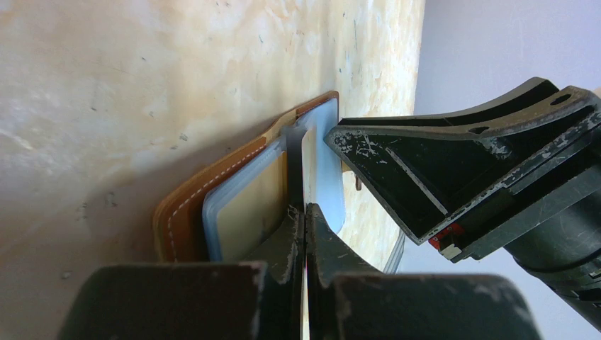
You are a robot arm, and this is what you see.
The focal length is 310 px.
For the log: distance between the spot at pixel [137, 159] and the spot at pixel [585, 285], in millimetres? 211 mm
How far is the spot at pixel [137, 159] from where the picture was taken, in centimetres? 8.3 cm
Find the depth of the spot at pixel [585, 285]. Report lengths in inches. 6.1 in
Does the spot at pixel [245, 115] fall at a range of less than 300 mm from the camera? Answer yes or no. Yes
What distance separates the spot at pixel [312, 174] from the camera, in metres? 0.169 m
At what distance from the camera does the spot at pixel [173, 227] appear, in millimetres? 86 mm
